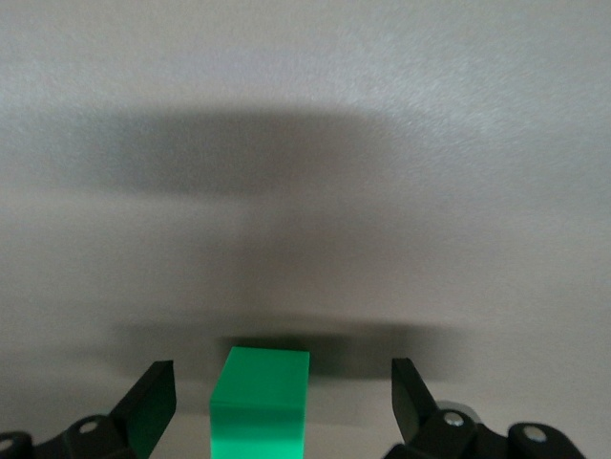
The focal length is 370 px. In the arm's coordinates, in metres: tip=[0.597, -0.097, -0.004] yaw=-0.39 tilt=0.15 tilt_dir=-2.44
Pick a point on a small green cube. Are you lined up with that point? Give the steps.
Small green cube: pixel (260, 403)
Where the gripper would land: (283, 365)
Gap right in the image ≈ -0.004 m
Gap up in the image ≈ 0.006 m (measured in the arm's xy plane; from this camera angle, the point appears below the landing spot)
Image right, in the arm's axes = (cos(yaw), sin(yaw)) = (cos(-0.39), sin(-0.39)) = (0.925, -0.380)
Image up, in the arm's axes = (-sin(yaw), cos(yaw)) = (0.380, 0.925)
Move = gap right · image right + gap up · image up = -0.004 · (0.925, -0.380) + 0.006 · (0.380, 0.925) = (-0.001, 0.007) m
Target = tip + move = (0.597, -0.097) + (-0.001, 0.007) = (0.596, -0.090) m
Distance to move = √((-0.001)² + 0.007²) = 0.007 m
Lined up (within 0.02 m)? 0.007 < 0.02, so yes
